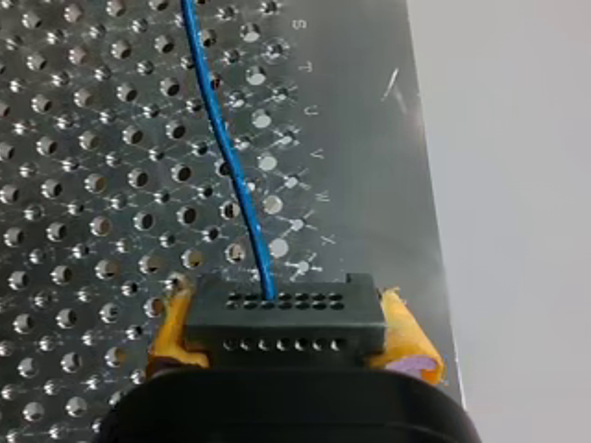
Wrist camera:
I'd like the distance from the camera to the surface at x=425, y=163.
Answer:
I'd say 257 mm.
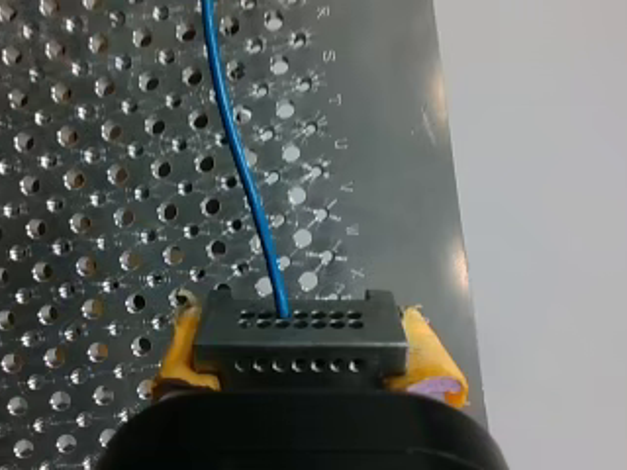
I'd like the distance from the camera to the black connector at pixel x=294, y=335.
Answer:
I'd say 123 mm.
